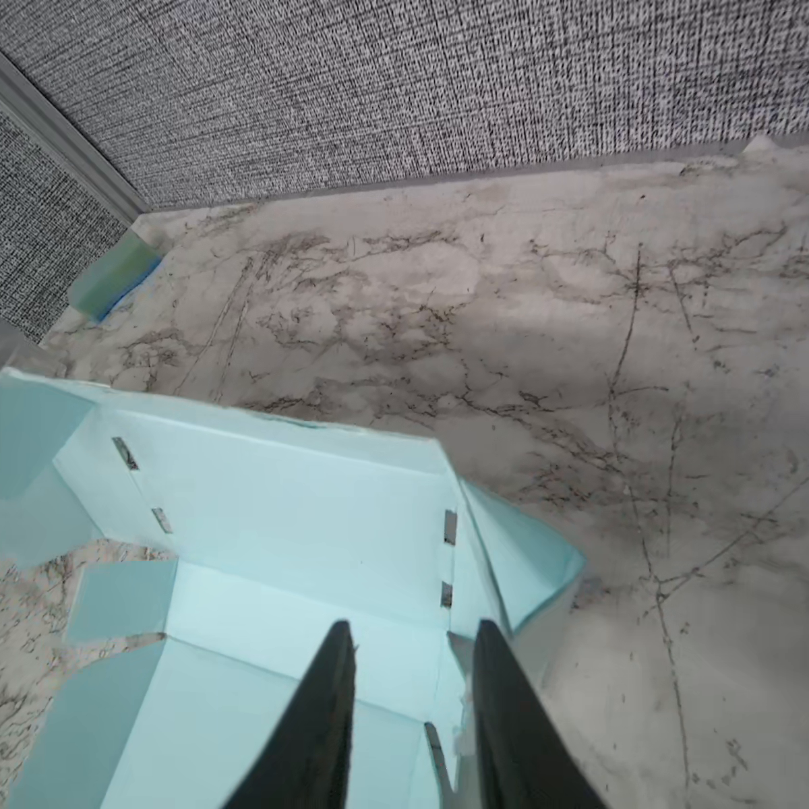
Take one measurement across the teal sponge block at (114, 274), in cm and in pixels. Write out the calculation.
Real size ≈ 11.0 cm
Edges: (77, 309), (147, 244)
Size in the image = sqrt((147 - 77)^2 + (309 - 244)^2) = 96 px
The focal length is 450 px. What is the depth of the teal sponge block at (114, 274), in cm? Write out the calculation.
Distance = focal length * real size / size in the image = 450 * 11.0 / 96 = 51.6 cm
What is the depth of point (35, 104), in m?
0.613
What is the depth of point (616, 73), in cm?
32.6
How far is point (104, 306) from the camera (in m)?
0.558
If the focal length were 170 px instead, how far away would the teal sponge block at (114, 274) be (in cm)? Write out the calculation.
Distance = focal length * real size / size in the image = 170 * 11.0 / 96 = 19.5 cm
